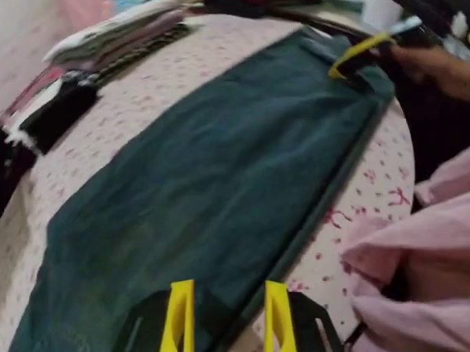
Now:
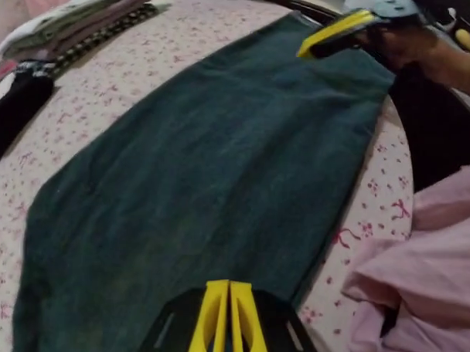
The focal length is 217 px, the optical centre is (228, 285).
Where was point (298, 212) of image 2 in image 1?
[285, 191]
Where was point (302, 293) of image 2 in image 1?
[286, 266]
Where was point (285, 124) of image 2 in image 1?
[282, 121]
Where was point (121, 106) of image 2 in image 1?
[153, 114]
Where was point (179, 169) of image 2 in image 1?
[188, 158]
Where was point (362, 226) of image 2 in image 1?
[355, 209]
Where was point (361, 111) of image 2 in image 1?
[359, 110]
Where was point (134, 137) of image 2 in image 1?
[156, 135]
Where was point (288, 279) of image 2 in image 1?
[271, 248]
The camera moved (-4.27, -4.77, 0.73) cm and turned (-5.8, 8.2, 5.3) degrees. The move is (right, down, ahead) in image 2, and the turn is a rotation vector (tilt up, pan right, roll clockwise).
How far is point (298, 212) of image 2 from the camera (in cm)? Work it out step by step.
Same point in image 1: (285, 191)
Lens distortion: too large to triangulate
Estimated depth ≈ 17.6 cm
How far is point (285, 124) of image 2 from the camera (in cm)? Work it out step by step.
Same point in image 1: (282, 121)
Lens distortion: too large to triangulate
Estimated depth ≈ 18.0 cm
